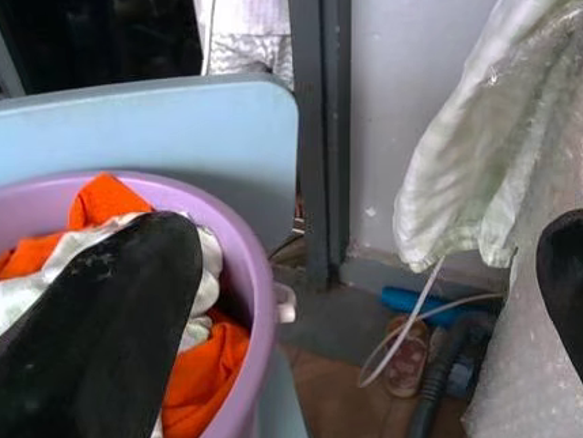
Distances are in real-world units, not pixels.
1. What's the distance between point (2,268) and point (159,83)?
196 millimeters
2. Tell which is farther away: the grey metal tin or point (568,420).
No grey metal tin in view, so I can't say.
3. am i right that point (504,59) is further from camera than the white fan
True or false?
This photo doesn't show any white fan.
